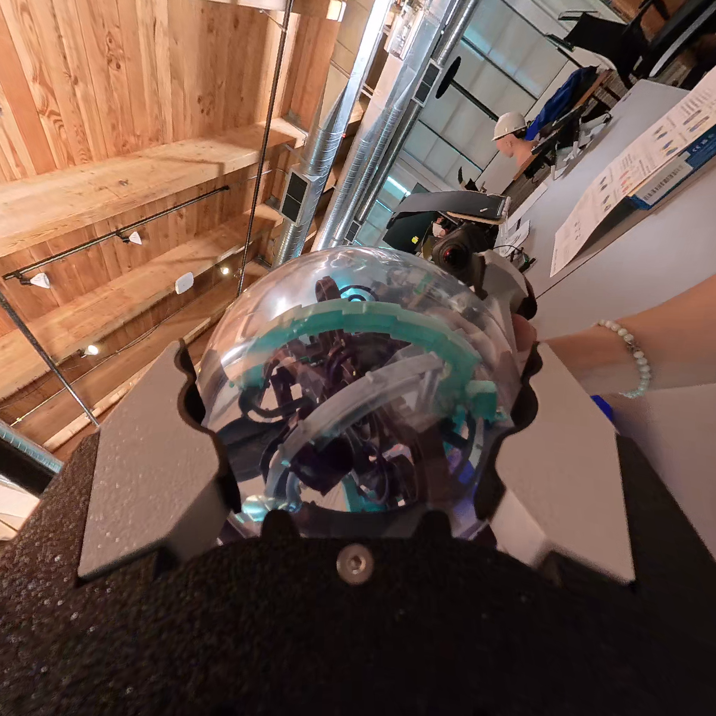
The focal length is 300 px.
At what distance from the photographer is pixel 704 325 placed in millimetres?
187

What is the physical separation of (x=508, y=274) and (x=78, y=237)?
3.621 metres

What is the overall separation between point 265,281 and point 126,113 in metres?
3.327

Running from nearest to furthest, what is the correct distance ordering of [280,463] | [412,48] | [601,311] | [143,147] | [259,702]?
[259,702] < [280,463] < [601,311] < [143,147] < [412,48]

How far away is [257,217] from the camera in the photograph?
461.2 cm

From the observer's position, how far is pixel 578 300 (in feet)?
2.085

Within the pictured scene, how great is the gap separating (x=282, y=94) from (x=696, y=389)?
4802 mm

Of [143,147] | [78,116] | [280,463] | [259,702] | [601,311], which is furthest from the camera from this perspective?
[143,147]

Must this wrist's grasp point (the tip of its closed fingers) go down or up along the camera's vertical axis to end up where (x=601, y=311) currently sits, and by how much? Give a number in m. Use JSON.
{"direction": "up", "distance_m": 0.071}

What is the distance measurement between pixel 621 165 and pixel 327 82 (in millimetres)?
3542

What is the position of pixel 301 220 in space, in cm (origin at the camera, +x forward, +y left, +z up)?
(424.5, 80.4, 194.2)

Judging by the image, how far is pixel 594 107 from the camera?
8.946 feet

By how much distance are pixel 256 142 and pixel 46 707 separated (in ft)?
14.125

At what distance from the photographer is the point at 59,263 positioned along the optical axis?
258.6cm

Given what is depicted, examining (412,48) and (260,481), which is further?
(412,48)

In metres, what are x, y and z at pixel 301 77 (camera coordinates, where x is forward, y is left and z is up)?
(3.670, 0.690, 3.433)

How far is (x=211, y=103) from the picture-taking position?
9.482ft

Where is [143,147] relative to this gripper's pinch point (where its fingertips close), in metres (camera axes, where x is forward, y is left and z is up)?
(2.427, 1.847, 1.790)

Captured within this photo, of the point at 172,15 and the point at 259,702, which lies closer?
the point at 259,702

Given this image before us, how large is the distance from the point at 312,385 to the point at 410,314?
0.152 feet

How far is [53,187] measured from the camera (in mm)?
2072

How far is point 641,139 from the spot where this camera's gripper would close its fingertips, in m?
1.045

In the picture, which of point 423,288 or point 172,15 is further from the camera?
point 172,15

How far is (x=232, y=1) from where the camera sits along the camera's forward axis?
206.5 centimetres

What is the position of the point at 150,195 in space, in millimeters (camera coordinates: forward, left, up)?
(2468, 1702, 1331)

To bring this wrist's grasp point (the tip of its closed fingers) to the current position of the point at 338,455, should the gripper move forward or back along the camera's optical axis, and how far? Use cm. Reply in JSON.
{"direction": "back", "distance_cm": 4.0}

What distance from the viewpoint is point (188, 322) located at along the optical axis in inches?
183.46
